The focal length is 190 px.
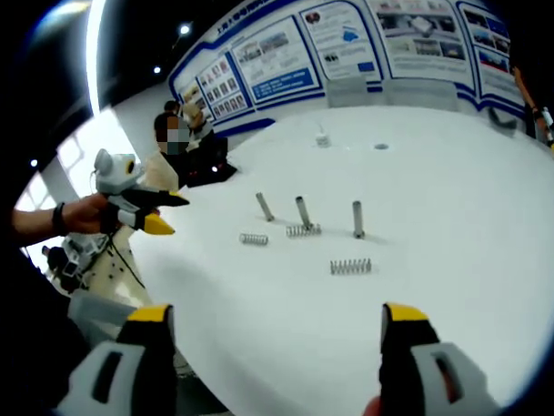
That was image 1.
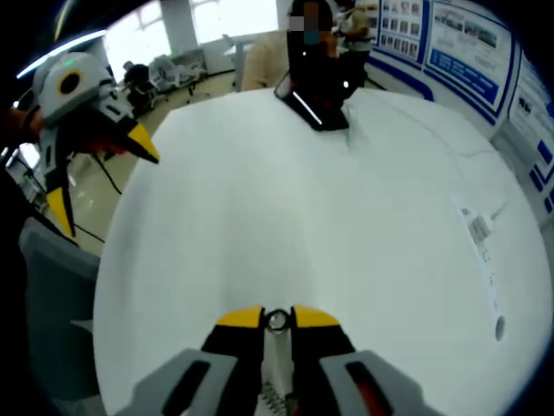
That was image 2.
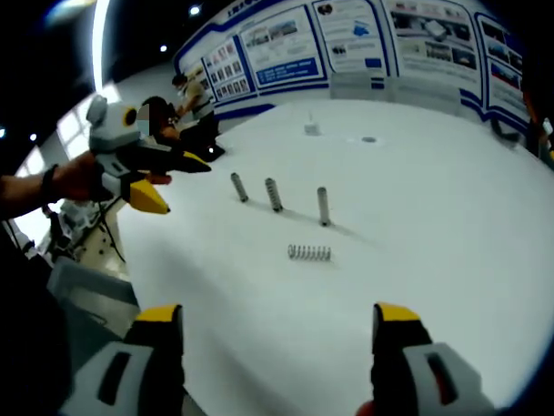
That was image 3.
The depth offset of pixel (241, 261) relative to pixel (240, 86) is -94.5 in.
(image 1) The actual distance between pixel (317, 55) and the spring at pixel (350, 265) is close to 91.4 in.
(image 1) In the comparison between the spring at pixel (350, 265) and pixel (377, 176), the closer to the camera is the spring at pixel (350, 265).
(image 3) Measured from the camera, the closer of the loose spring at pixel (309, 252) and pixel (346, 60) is the loose spring at pixel (309, 252).
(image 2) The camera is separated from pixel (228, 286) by 6.8 in.
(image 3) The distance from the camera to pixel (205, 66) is 107.1 in.
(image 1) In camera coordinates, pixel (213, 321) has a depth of 8.5 in.
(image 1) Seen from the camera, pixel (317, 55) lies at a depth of 64.2 in.
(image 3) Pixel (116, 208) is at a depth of 111.4 in.
